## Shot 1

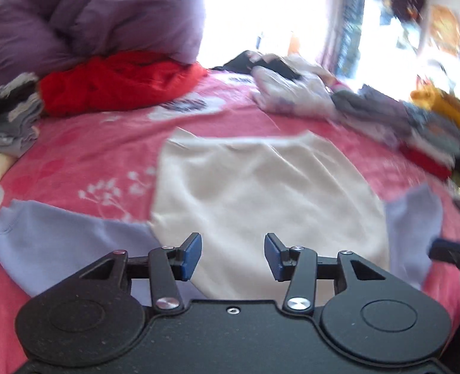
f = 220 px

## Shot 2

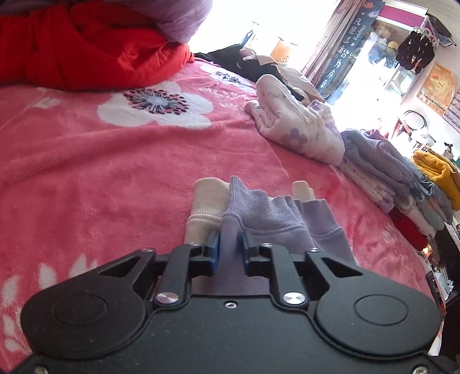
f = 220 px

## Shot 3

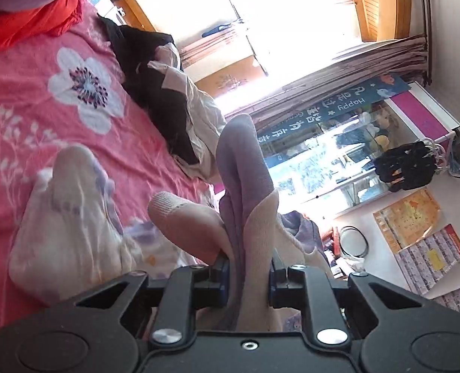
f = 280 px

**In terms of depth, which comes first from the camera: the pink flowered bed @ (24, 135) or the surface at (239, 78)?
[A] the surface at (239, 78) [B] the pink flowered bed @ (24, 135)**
[B] the pink flowered bed @ (24, 135)

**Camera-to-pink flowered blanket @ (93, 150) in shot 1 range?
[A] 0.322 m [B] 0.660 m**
[A] 0.322 m

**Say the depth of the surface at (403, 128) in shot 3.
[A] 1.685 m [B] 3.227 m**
[A] 1.685 m

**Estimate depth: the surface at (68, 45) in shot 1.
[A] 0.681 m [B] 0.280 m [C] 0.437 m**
[C] 0.437 m

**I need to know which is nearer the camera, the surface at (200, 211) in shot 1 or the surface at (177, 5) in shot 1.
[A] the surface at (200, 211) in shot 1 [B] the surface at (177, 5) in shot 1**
[A] the surface at (200, 211) in shot 1

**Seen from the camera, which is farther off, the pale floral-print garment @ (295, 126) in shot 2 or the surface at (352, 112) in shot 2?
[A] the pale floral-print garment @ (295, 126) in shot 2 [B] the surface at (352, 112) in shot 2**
[B] the surface at (352, 112) in shot 2

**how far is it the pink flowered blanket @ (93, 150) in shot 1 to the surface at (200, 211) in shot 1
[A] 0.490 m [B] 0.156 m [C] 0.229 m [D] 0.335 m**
[C] 0.229 m

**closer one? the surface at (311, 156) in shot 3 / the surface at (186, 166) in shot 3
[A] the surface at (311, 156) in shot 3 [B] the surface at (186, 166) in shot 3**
[B] the surface at (186, 166) in shot 3

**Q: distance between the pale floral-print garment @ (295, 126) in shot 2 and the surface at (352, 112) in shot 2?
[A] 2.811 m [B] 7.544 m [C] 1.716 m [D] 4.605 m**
[C] 1.716 m

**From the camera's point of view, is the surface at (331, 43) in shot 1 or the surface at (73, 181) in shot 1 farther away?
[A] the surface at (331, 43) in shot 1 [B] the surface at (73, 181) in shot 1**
[A] the surface at (331, 43) in shot 1

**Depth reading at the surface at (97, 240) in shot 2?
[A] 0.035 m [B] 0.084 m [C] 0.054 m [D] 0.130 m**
[D] 0.130 m

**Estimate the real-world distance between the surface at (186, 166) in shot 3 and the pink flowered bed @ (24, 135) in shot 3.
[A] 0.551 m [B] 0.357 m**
[A] 0.551 m

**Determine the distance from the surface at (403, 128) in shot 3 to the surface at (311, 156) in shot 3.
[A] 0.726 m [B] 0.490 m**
[A] 0.726 m

